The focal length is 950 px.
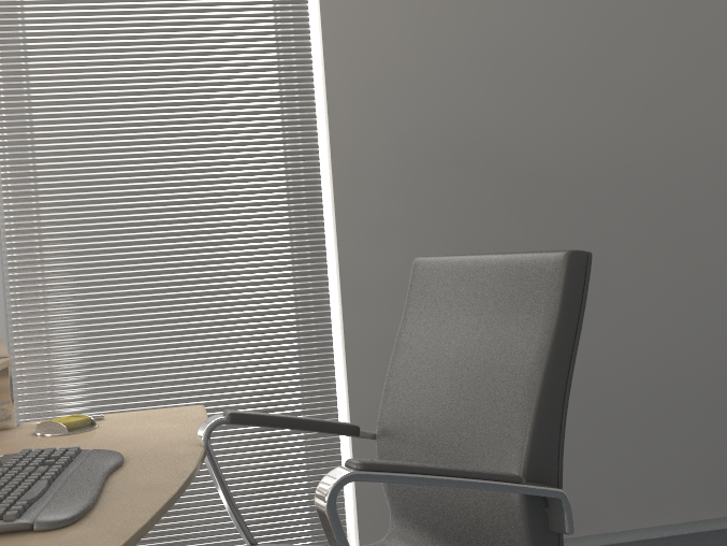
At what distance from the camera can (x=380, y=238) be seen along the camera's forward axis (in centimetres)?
314

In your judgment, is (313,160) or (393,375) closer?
(393,375)

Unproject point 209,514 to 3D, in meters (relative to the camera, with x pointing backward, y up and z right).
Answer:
(-3.09, -0.78, -0.50)

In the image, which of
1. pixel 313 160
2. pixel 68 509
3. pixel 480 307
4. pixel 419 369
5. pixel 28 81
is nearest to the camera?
pixel 68 509

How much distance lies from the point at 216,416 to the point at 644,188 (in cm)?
209

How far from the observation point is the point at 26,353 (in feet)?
9.68

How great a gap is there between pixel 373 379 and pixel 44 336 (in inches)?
41.9

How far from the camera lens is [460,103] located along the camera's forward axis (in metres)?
3.20

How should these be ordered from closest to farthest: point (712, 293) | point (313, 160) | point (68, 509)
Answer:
point (68, 509) → point (313, 160) → point (712, 293)

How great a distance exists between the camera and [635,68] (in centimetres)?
334

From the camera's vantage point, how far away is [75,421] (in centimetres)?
198

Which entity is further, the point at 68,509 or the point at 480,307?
the point at 480,307

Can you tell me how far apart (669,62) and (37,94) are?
2.15 m

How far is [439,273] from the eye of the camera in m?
1.82

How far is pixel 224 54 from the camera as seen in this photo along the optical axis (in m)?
3.08

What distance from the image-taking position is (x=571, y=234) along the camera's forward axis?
3.29 m

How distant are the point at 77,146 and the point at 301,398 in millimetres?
1090

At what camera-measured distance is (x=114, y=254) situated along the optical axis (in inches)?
119

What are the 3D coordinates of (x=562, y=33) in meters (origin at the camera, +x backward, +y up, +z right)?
(-3.28, 0.82, 0.68)

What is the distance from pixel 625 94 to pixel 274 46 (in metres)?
1.22

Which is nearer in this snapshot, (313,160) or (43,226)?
(43,226)

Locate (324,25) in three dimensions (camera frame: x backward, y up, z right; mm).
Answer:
(-3087, 806, -126)

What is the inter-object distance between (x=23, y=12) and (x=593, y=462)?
94.5 inches
